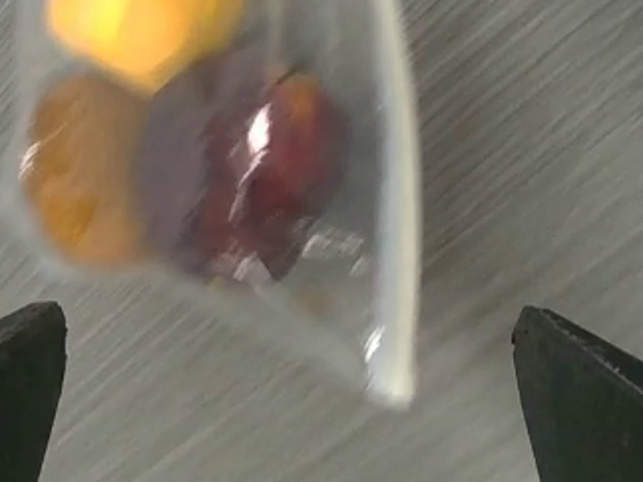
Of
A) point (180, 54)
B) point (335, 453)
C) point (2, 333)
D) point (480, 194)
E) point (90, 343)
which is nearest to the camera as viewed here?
point (2, 333)

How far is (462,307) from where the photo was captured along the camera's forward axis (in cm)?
26.0

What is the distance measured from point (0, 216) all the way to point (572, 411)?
0.281 meters

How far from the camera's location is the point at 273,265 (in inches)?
9.81

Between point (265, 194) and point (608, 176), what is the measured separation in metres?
0.106

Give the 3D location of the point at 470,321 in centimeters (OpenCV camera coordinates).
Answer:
(4.9, 2.7, 25.9)

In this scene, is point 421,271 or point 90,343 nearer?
point 421,271

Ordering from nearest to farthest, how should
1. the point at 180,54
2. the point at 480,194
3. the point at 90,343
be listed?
the point at 180,54 → the point at 480,194 → the point at 90,343

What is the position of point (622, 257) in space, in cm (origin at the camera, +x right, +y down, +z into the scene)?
(9.2, 0.5, 24.1)

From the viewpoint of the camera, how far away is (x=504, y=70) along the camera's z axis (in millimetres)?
253

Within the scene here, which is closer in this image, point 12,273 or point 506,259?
point 506,259

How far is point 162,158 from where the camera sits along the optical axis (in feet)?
0.779

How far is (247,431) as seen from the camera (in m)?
0.291

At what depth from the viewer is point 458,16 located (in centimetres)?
25.8

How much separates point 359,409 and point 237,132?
109mm

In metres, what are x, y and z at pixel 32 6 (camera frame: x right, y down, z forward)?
(-0.123, -0.100, 0.326)

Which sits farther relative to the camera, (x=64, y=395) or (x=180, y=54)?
(x=64, y=395)

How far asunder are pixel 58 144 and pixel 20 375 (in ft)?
0.467

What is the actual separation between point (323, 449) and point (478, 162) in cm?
11.4

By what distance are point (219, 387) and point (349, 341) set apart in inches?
2.20

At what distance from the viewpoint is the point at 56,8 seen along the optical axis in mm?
251

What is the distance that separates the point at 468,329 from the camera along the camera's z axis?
0.259 metres

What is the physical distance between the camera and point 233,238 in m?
0.230
